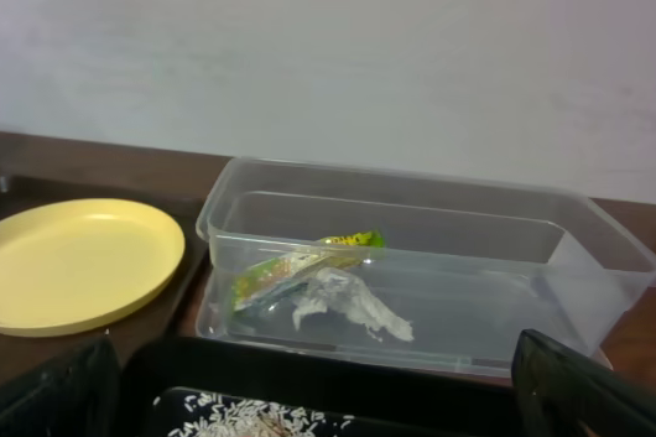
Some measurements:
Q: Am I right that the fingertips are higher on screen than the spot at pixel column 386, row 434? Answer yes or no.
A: Yes.
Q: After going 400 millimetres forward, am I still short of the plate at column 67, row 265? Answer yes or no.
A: no
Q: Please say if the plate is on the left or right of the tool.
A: The plate? left.
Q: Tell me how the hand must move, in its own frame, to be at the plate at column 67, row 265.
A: Shift 216 millimetres to the left, 113 millimetres down and 235 millimetres forward.
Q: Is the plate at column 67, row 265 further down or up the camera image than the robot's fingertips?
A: In the camera image, the plate at column 67, row 265 appears further up.
